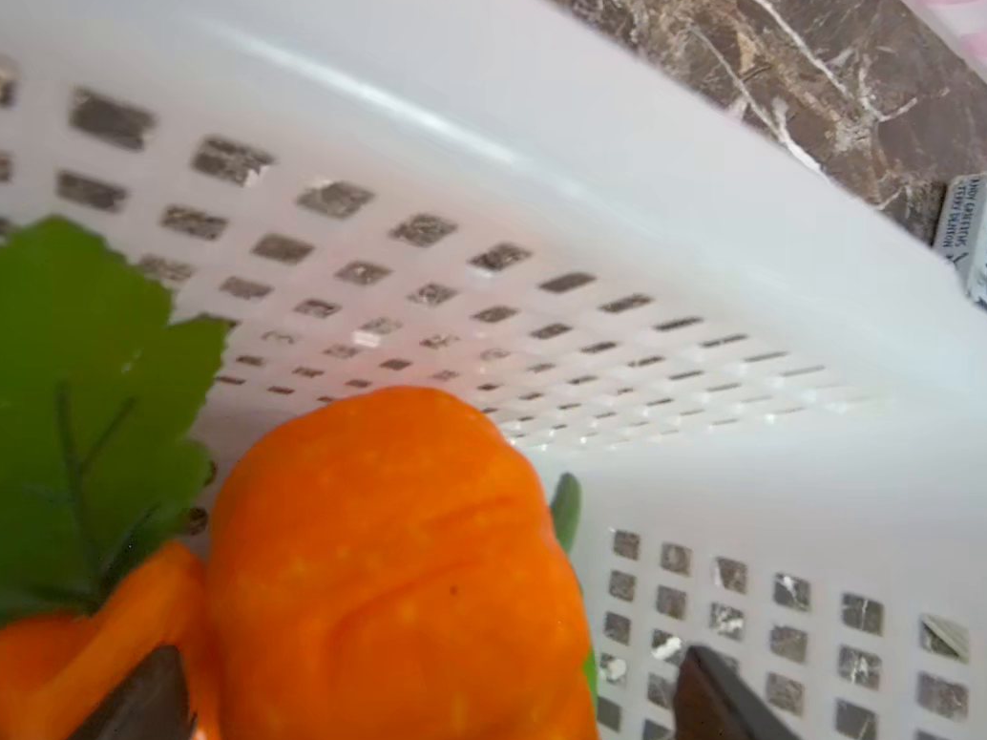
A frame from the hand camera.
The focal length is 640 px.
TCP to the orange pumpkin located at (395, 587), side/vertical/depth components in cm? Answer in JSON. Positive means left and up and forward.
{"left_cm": 0.3, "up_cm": 1.7, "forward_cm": 0.2}
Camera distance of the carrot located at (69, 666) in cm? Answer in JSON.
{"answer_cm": 8.2}
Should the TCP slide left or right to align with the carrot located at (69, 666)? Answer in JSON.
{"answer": "left"}
